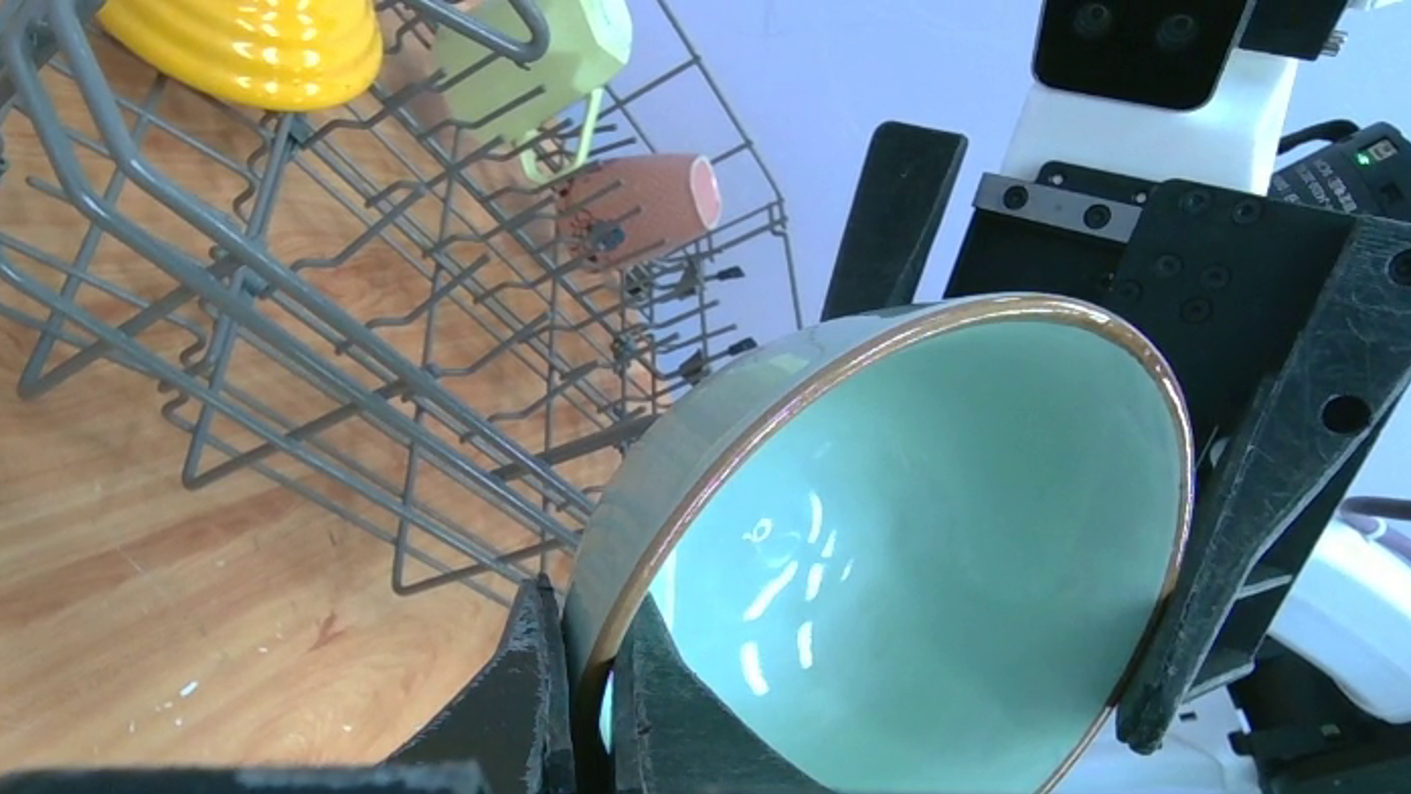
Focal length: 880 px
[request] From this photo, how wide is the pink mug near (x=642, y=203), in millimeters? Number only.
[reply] 71
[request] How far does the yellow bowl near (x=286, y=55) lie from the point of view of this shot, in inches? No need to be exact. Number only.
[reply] 14
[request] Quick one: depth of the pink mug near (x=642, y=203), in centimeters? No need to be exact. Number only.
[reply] 60
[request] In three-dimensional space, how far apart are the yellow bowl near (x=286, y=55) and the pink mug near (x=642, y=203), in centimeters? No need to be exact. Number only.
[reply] 29
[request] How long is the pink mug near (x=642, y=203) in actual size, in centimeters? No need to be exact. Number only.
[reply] 12
